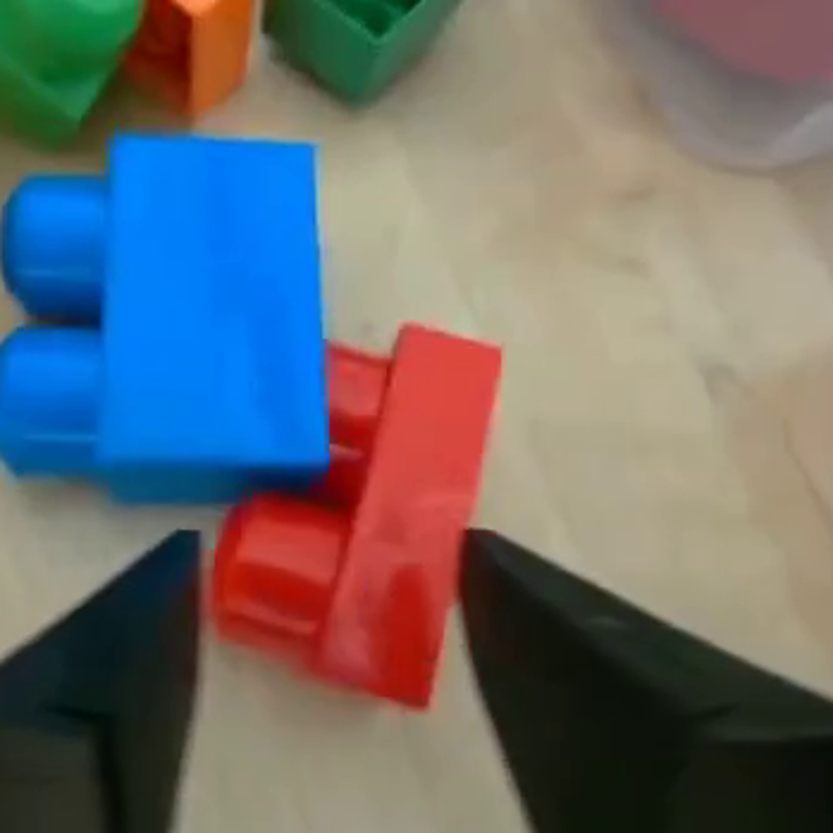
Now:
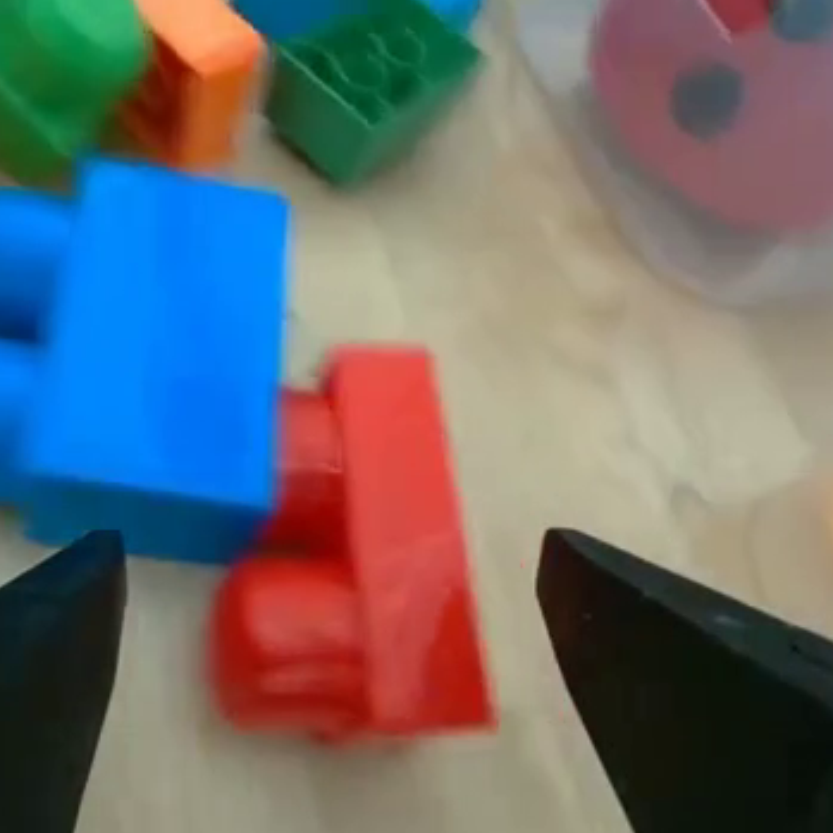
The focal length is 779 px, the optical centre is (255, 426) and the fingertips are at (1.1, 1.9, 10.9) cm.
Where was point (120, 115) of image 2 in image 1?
[125, 66]
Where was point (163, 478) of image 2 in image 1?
[224, 451]
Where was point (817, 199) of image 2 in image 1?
out of view
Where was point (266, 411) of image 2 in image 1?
[316, 378]
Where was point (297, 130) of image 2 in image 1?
[304, 50]
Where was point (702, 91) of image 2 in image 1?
out of view
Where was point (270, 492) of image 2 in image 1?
[325, 453]
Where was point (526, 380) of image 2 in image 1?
[557, 278]
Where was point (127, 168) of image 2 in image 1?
[151, 139]
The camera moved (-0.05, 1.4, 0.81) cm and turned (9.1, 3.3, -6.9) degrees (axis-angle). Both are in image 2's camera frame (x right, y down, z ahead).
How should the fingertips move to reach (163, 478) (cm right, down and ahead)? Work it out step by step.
Same point in image 1: (224, 451)
Lens distortion: small
With the camera's turn undone = (224, 451) rotated by (-9.1, -3.3, 6.9) degrees = (168, 570)
Shift in y = 570 − 478 = 92 px
Pixels from centre = 570 − 426 = 144 px
Depth = (focal length × move down − pixels from centre × move ahead) / shift = (779 × 1.4 − 144 × 0.81) / 92 = (1090.6 − 116.64) / 92 = 973.96 / 92 = 10.6 cm
Right of the camera = (x − centre x) × depth / focal length = (163 − 255) × 10.6 / 779 = -1.3 cm
Down from the camera = (y − centre y) × depth / focal length = (478 − 426) × 10.6 / 779 = 0.7 cm
Offset = (right, down, depth) − fingertips = (-1.3, 0.7, 10.6) − (1.1, 1.9, 10.9) = (-2.4, -1.2, -0.3) cm
Between the fingers? maybe
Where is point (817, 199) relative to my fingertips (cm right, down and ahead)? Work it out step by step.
Same point in image 1: out of view, so can't triangulate
Depth ≈ 17.1 cm
Right of the camera ≈ 12.5 cm
Down from the camera ≈ -5.1 cm
Offset = (right, down, depth) − fingertips = (12.5, -5.1, 17.1) − (1.1, 1.9, 10.9) = (11.4, -7.0, 6.2) cm
Between the fingers? no
